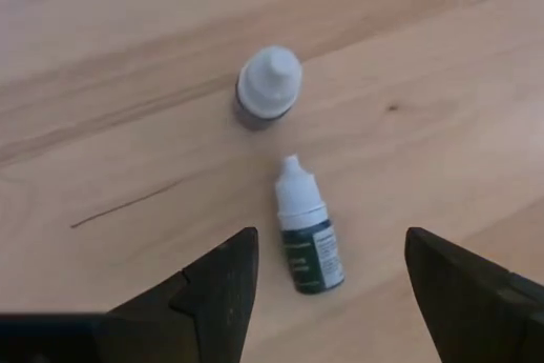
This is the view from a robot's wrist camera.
**Question:** Would you mind estimating how wide the white-capped dropper bottle near 309,237 is, in inches? Answer in JSON.
**Answer:** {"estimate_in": 0.6}

**Question:** Camera-to-white-capped dropper bottle near 309,237 range, in inches? Answer in JSON.
**Answer:** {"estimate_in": 4.4}

**Question:** Longest side of the white-capped dropper bottle near 309,237 — how long, in inches? Answer in JSON.
**Answer:** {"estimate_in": 1.9}

